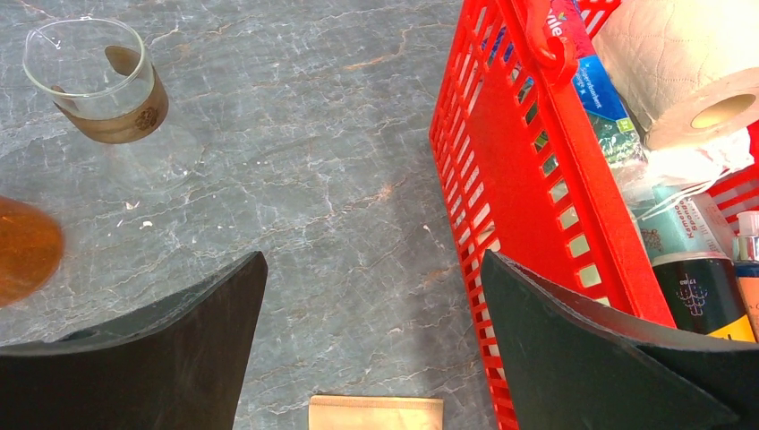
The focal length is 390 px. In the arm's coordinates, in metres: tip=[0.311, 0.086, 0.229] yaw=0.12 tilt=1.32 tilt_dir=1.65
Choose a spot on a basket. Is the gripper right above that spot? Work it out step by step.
Basket: pixel (531, 193)
Spot straight below the gripper: (340, 335)
Gap right in the image ≈ 0.102 m
Gap up in the image ≈ 0.059 m
Image right, in the arm's axes = (cos(yaw), sin(yaw)) = (cos(0.12), sin(0.12)) = (0.993, 0.120)
Image up, in the arm's axes = (-sin(yaw), cos(yaw)) = (-0.120, 0.993)
Move = gap right × image right + gap up × image up = 0.102 × (0.993, 0.120) + 0.059 × (-0.120, 0.993) = (0.094, 0.071) m
Goal = tip + move = (0.311, 0.086) + (0.094, 0.071) = (0.405, 0.157) m
Length of the move = √(0.094² + 0.071²) = 0.118 m
Lined up (within 0.02 m)? 0.118 ≥ 0.02, so no
